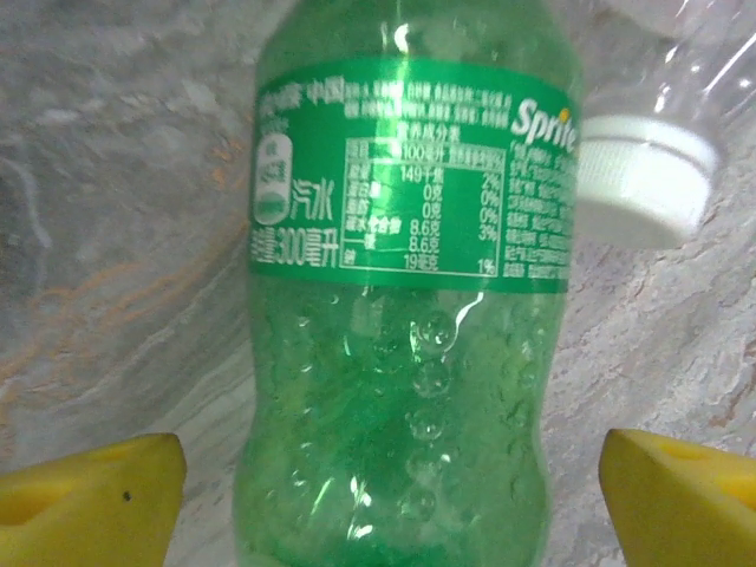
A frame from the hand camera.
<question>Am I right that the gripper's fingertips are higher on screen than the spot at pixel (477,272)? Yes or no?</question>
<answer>no</answer>
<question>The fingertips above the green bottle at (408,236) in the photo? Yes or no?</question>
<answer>no</answer>
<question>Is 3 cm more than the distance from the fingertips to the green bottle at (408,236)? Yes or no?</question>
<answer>no</answer>
